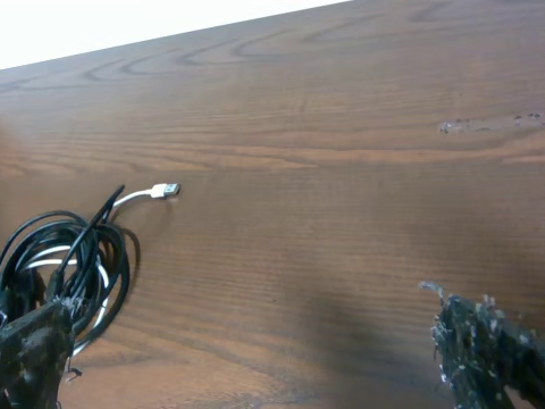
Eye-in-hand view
### Pixel (x=226, y=283) nearer to the lens than pixel (x=76, y=66)? Yes or no?
Yes.

### Pixel (x=254, y=139) nearer to the lens than pixel (x=527, y=127)? Yes or no?
No.

### Pixel (x=30, y=155) nearer to the lens than pixel (x=259, y=21)? Yes or no?
Yes.

### Distance of pixel (x=226, y=283) relative to pixel (x=76, y=66)? Reply in plain English.
The direct distance between pixel (x=76, y=66) and pixel (x=226, y=283) works out to 57.2cm.

